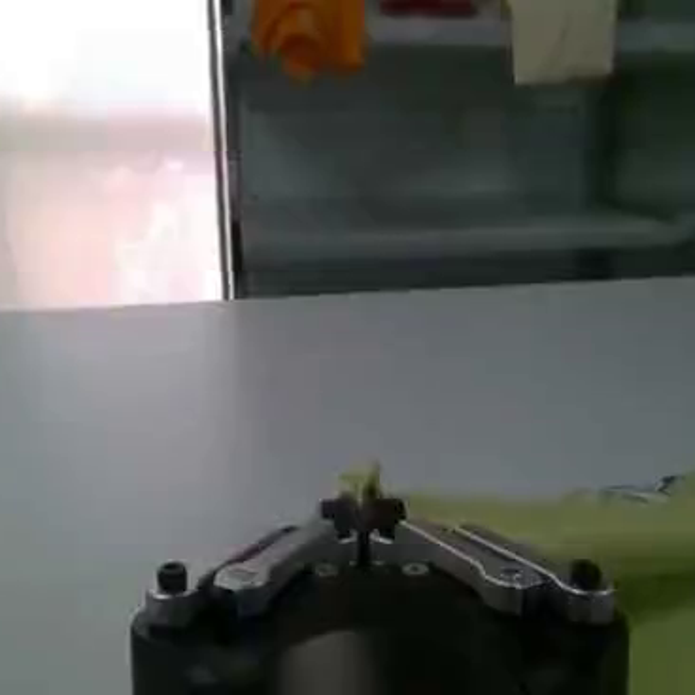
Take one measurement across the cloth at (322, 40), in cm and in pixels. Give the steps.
True size ≈ 18.1 cm
Opposite edges: (252, 40), (363, 40)
Size in the image = 363 - 252 = 111 px
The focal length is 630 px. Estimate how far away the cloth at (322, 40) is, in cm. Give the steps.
Distance from the camera = focal length · true size / size in the image = 630 · 18.1 / 111 = 102.7 cm
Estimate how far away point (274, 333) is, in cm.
51.3
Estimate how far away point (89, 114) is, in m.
1.532
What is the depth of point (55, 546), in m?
0.268
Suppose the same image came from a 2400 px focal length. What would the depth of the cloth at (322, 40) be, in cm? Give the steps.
Distance from the camera = focal length · true size / size in the image = 2400 · 18.1 / 111 = 391.4 cm
